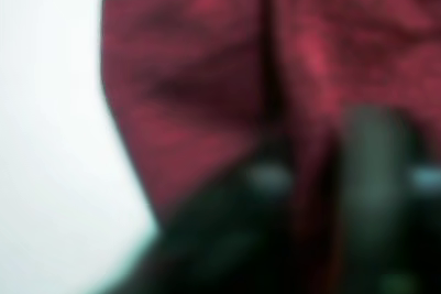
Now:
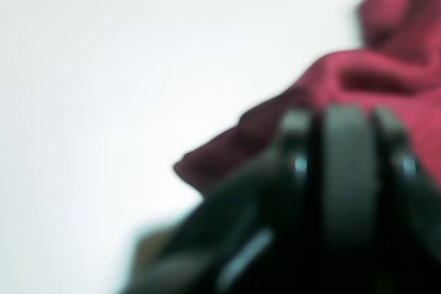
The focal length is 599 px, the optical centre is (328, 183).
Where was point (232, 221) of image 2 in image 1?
on the gripper
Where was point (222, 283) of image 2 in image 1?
on the gripper
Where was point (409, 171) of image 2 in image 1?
on the gripper
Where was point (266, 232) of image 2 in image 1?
on the gripper
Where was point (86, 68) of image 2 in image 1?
out of view
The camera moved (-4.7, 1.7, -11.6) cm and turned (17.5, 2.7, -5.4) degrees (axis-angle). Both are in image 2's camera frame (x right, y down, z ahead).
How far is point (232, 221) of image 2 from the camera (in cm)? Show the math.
Match in image 1: it moves with the camera, so can't triangulate
Estimated depth ≈ 8.9 cm
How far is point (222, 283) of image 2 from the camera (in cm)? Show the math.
Match in image 1: it moves with the camera, so can't triangulate
Estimated depth ≈ 7.9 cm
